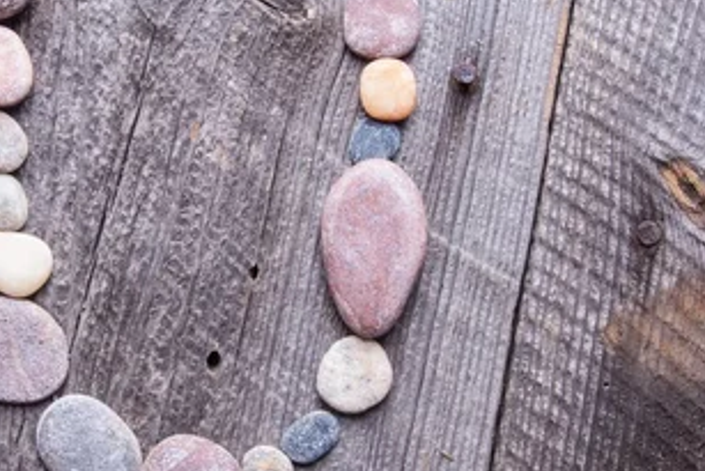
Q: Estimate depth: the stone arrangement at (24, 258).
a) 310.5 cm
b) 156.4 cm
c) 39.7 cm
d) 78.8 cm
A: d) 78.8 cm
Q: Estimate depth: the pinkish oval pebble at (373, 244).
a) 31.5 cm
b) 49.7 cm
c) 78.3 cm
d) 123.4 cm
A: c) 78.3 cm
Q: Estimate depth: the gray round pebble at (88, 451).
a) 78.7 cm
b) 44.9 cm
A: a) 78.7 cm
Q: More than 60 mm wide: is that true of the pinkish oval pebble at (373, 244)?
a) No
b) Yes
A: a) No
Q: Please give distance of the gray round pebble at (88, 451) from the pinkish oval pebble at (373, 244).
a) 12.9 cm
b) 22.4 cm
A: a) 12.9 cm
